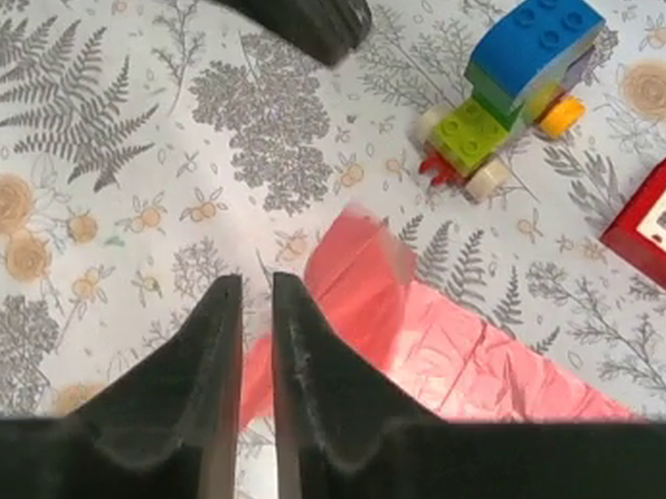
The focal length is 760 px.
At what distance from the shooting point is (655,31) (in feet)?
1.677

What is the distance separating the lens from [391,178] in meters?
0.481

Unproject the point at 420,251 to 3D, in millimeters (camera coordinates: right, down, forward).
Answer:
(53, 0, 471)

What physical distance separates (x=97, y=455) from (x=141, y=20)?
50.8 cm

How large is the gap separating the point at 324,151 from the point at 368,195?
1.60 inches

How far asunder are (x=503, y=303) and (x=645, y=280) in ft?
0.283

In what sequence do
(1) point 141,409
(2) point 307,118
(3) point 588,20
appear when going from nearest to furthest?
(1) point 141,409 → (3) point 588,20 → (2) point 307,118

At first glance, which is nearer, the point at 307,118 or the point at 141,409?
the point at 141,409

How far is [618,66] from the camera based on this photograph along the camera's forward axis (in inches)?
19.83

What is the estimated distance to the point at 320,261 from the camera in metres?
0.461

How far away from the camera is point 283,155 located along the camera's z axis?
48.4 cm

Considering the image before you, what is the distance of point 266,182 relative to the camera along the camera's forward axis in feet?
1.572

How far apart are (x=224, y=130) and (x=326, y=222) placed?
3.58 inches

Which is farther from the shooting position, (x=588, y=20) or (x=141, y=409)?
(x=588, y=20)

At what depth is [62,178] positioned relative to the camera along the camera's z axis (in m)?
0.476

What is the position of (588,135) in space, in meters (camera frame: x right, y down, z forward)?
(0.161, -0.073, 0.491)

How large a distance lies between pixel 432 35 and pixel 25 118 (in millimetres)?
278

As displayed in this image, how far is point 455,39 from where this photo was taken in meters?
0.507

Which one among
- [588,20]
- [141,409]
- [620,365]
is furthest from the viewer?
[620,365]

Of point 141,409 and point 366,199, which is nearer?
point 141,409

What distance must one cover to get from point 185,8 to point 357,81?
0.131 metres

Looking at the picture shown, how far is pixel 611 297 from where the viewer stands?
0.467 metres

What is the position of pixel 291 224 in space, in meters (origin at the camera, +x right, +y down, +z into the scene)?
(-0.026, -0.016, 0.473)
